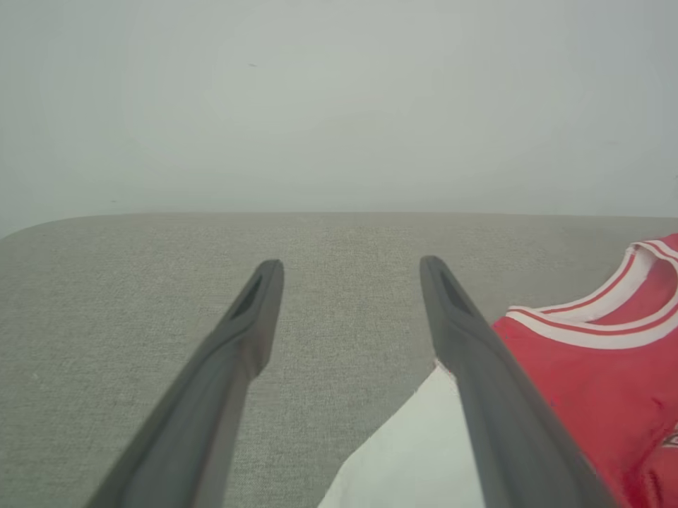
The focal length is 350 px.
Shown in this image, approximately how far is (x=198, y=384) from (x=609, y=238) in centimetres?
51.4

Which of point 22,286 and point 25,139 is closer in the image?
point 22,286

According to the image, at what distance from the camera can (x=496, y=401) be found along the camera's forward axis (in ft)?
0.20

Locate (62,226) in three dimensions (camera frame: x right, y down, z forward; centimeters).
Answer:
(-34.4, -3.4, 44.8)

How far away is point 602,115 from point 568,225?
0.30 metres

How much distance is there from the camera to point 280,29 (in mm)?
499

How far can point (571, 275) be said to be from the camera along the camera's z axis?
0.34 m

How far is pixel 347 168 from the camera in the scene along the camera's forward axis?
61.6 cm

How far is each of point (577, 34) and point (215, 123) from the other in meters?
0.60

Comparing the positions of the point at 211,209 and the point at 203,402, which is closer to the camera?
the point at 203,402

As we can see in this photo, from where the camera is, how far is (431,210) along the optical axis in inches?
26.25

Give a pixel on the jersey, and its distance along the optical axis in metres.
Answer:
[659,339], 0.222 metres

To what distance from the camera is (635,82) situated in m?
0.54

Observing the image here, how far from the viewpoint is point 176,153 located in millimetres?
594

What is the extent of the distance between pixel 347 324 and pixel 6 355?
0.25 metres

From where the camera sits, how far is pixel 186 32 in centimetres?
49.8

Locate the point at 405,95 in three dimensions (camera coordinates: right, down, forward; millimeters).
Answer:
(108, -260, 550)

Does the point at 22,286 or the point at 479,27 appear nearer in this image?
the point at 22,286
